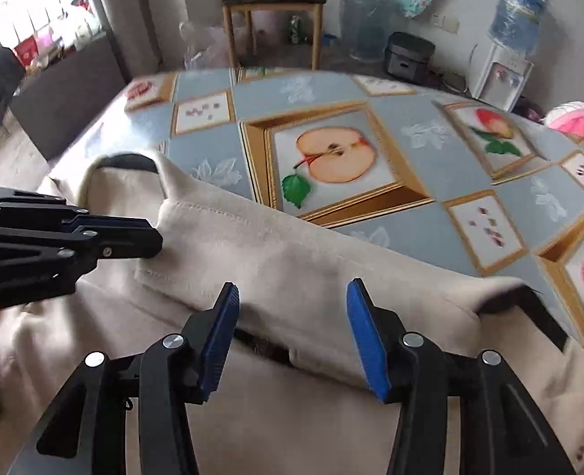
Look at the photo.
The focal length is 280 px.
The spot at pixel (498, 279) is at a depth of 128 mm.
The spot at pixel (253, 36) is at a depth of 1163 mm.
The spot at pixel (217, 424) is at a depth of 113 mm.
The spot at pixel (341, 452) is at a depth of 103 mm.
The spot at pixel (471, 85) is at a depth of 1119 mm.
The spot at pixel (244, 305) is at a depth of 132 mm.
